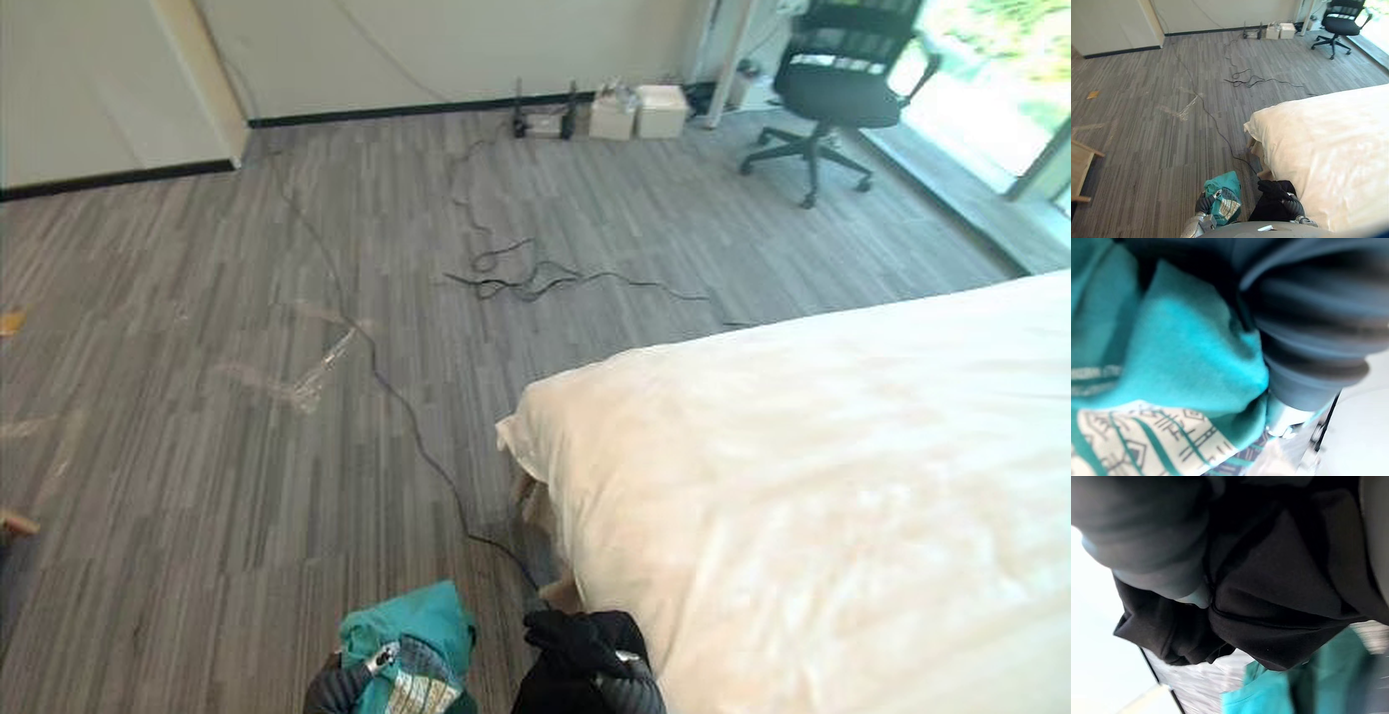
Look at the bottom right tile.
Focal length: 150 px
- Find the depth of the spot at 1276,582.
- 7.2cm
- What's the depth of the black cloth at pixel 1280,600 in this frame?
- 7.8cm
- Which sits further from the lens, the spot at 1365,689 or the spot at 1372,614?
- the spot at 1365,689
- Please tell me the depth of the spot at 1266,558 as seen from the camera.
- 6.6cm
- Estimate, in the real 3D scene, the distance from the black cloth at pixel 1280,600 to the spot at 1365,689.
- 18.4cm
- Please report the distance between the lens and the spot at 1300,572.
- 6.8cm
- Q: distance between the spot at 1372,614 and the spot at 1276,582?
- 5.5cm
- what depth is the spot at 1243,594 at
- 8.1cm
